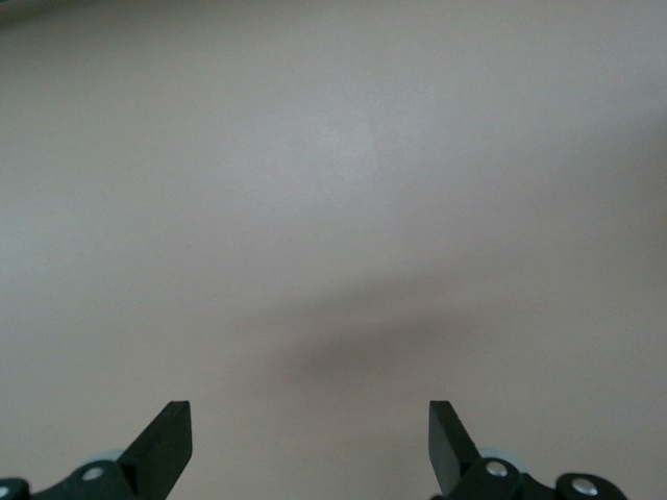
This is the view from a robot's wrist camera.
<question>What is the depth value of the surface at (462, 145) in inches?</question>
<answer>19.9 in</answer>
<question>I want to know how far the surface at (499, 367) is from the camera. Use inches.</question>
<answer>21.2 in</answer>
<question>Estimate how far from the lens the surface at (173, 52) is. Use inches.</question>
<answer>19.9 in</answer>
